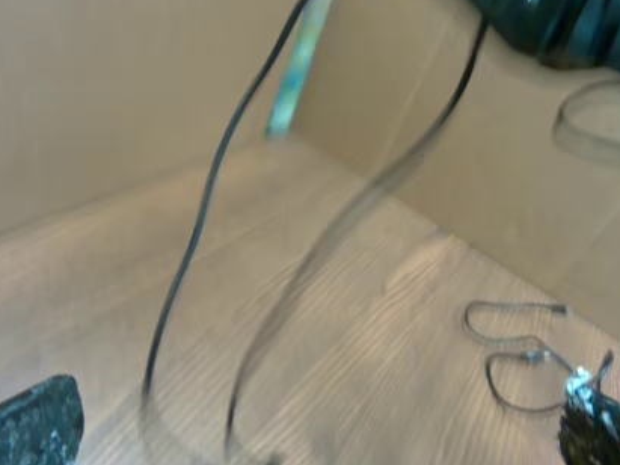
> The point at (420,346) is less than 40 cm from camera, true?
No.
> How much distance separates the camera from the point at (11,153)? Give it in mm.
The camera is 536 mm from the point at (11,153).
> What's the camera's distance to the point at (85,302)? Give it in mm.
I'd estimate 553 mm.
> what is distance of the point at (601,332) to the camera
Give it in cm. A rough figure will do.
Roughly 83 cm.
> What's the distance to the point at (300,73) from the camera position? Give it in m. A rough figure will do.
It's 0.94 m away.
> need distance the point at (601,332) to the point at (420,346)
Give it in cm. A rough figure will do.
Close to 39 cm.
